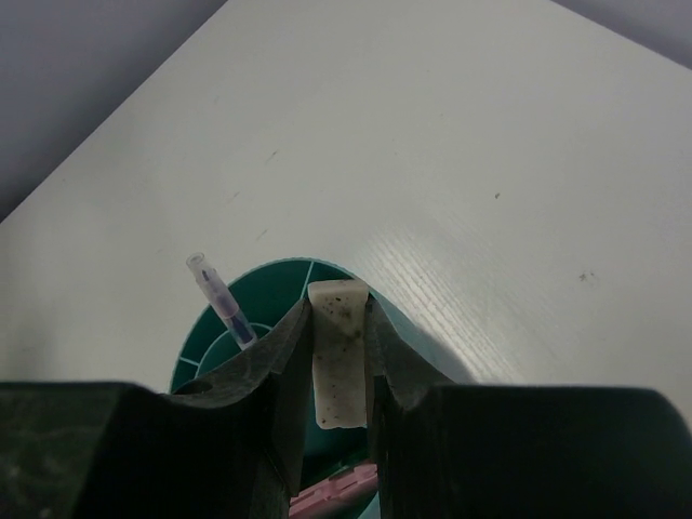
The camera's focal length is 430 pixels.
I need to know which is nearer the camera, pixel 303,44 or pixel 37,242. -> pixel 303,44
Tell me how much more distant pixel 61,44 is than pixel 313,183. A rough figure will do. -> about 17 cm
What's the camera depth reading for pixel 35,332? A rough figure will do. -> about 49 cm
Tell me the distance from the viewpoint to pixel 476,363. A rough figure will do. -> about 27 cm
